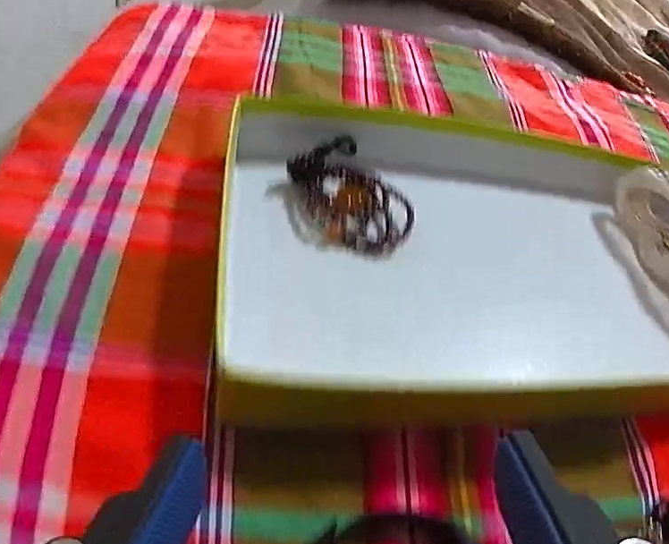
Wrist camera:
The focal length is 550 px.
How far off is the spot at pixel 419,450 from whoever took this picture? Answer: 17.7 cm
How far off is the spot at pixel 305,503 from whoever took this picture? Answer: 15.8 cm
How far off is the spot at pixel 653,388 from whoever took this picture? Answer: 17.5 cm
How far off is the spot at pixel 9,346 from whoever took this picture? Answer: 16.9 cm
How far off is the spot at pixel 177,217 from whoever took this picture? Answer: 22.6 cm
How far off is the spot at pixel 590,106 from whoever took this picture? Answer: 38.8 cm
